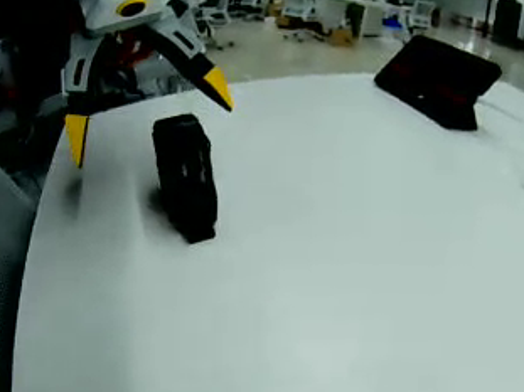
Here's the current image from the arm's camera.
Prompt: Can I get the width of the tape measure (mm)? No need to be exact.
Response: About 48 mm.

